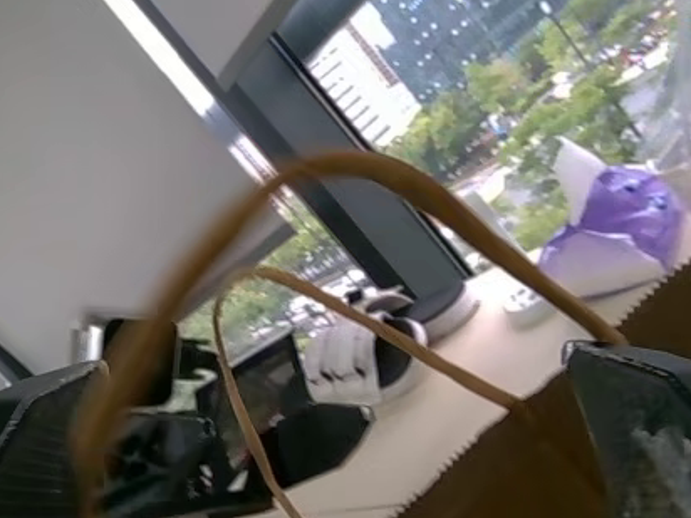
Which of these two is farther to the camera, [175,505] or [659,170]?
[659,170]

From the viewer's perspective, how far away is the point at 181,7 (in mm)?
1067

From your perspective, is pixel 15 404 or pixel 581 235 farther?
pixel 581 235

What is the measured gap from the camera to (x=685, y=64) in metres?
0.463

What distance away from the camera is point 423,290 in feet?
3.857

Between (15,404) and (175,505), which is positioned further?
(175,505)

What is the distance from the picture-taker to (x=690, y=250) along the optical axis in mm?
525

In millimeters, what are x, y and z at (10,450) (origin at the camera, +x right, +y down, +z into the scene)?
(-36, 21, 67)

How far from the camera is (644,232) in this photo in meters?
0.536

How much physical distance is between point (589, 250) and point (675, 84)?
0.136 meters

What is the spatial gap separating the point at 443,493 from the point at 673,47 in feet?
1.150

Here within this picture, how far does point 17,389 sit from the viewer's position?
8.1 centimetres

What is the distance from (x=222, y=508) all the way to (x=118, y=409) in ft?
0.597

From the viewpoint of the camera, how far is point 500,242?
0.136m

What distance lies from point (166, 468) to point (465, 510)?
0.120 metres

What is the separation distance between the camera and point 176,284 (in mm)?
105

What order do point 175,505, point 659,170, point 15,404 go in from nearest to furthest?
point 15,404, point 175,505, point 659,170

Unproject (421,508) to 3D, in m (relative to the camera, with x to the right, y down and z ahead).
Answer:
(0.031, 0.102, 0.267)

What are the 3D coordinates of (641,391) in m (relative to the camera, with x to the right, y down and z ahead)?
(0.036, 0.016, 0.084)

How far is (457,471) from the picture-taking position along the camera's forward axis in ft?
0.882

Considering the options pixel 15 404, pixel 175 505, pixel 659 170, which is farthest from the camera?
pixel 659 170

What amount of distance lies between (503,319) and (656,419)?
59.0cm

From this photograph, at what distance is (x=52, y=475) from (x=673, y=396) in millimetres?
74
